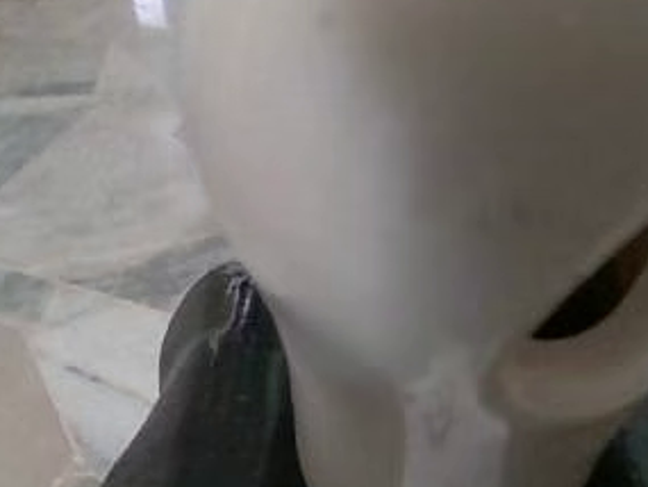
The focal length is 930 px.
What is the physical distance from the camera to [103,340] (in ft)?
3.446

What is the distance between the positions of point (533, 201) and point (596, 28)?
1.1cm

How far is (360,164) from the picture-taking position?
6.0 centimetres

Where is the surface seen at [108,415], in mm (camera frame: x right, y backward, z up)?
(-226, -975, -182)

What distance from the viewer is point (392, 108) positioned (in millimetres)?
58

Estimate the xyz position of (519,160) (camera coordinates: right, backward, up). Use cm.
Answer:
(1.2, -5.8, 0.5)

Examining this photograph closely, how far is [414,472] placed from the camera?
5.9 cm

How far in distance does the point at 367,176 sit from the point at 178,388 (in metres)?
0.022

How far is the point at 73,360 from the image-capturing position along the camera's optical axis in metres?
1.034

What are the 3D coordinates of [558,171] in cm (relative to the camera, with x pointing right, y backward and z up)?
(1.5, -5.9, 0.4)

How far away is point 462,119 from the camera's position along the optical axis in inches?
2.25

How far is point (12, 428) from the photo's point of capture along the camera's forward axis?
0.982 metres

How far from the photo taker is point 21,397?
3.306 ft

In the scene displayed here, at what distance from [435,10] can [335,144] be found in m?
0.011

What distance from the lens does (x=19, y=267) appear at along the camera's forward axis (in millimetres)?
1153
